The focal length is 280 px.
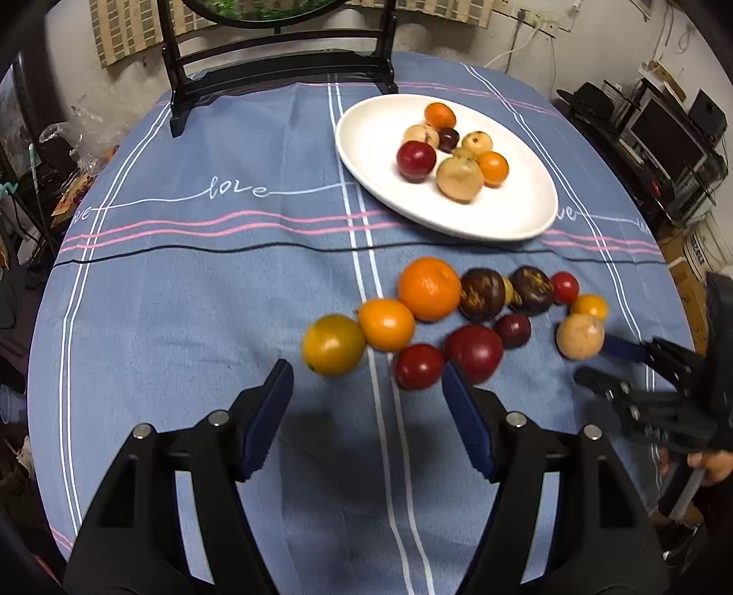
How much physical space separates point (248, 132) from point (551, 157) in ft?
1.431

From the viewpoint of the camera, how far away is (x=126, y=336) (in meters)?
0.168

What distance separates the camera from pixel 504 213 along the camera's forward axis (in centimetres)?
25.9

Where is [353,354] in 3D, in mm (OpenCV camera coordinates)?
(-7, 38, 164)

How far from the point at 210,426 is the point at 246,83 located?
1.574 ft

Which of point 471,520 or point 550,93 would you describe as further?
point 550,93

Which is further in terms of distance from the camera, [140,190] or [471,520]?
[140,190]

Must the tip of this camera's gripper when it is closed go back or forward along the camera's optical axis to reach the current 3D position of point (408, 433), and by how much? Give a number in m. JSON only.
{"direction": "forward", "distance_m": 0.035}

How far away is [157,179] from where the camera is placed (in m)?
0.248

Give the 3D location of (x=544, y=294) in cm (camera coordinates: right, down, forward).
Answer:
(14.9, 0.3, 20.0)

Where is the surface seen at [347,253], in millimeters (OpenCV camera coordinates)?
(-15, -30, 226)

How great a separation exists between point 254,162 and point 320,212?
0.108 m

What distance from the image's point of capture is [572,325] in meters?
0.183

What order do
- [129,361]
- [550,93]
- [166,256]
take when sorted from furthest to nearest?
[550,93]
[166,256]
[129,361]

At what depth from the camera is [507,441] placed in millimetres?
67

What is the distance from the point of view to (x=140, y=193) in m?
0.234

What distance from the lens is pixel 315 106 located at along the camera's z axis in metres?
0.331

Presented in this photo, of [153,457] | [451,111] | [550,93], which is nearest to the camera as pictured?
[153,457]

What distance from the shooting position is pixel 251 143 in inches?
11.04

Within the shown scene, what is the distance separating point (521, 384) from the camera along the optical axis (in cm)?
18.6

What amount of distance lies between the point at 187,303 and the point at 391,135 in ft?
0.910

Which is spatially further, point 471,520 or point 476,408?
point 471,520

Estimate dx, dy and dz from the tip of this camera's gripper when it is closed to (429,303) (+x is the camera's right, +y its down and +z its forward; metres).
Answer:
(0.042, -0.026, 0.051)

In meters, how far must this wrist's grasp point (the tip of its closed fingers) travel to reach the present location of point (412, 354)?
0.051

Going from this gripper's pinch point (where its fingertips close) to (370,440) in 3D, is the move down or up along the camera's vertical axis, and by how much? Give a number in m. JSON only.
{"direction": "down", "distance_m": 0.062}

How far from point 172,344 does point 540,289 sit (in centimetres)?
29.5

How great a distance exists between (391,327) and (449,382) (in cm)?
7.1
